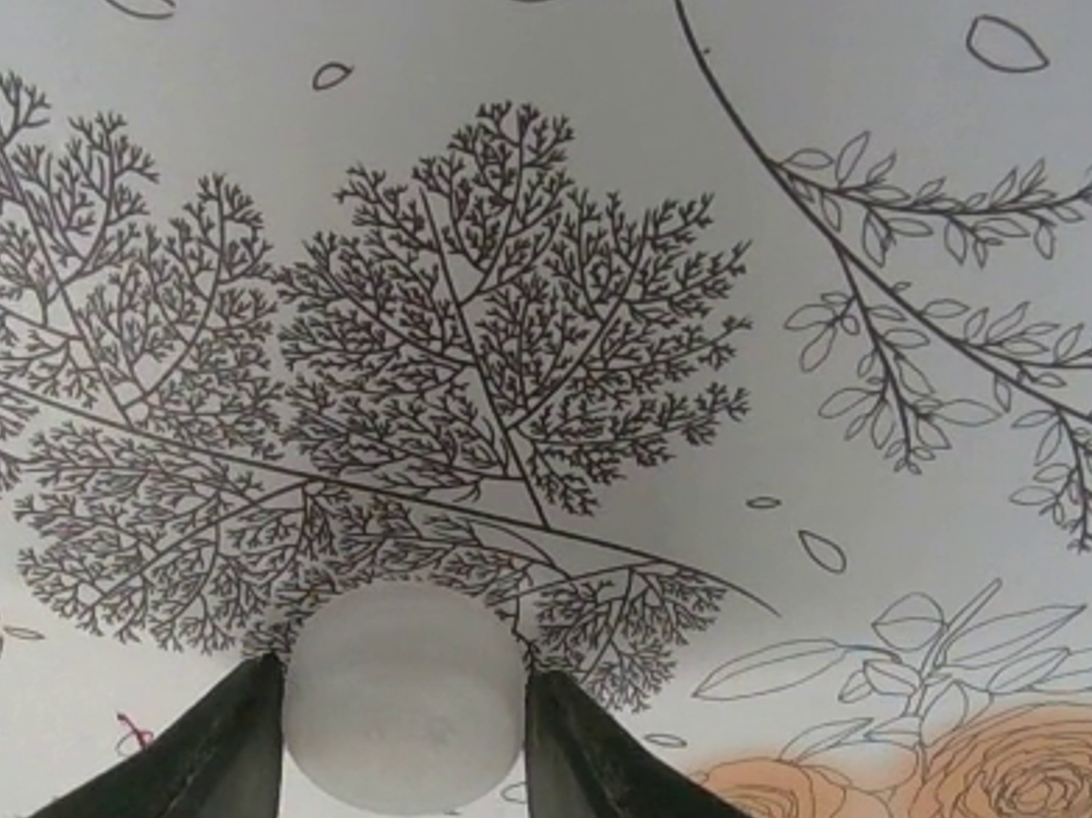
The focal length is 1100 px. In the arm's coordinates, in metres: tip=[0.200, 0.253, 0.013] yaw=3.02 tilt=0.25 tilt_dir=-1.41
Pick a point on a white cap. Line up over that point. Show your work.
White cap: at (406, 693)
Where the gripper would land: (400, 686)
Offset right in the image ≈ 0.002 m
Offset up in the image ≈ 0.007 m
Image right, in the arm's axes = (cos(yaw), sin(yaw)) = (cos(3.02), sin(3.02)) = (-0.993, 0.121)
Image up, in the arm's axes = (-sin(yaw), cos(yaw)) = (-0.121, -0.993)
Move = offset right * image right + offset up * image up = 0.002 * (-0.993, 0.121) + 0.007 * (-0.121, -0.993) = (-0.003, -0.007) m
New position = tip + move = (0.200, 0.253) + (-0.003, -0.007) = (0.197, 0.246) m
Length of the move = sqrt((-0.003)^2 + (-0.007)^2) = 0.008 m
Lined up already (within 0.02 m)? 0.008 < 0.02, so yes
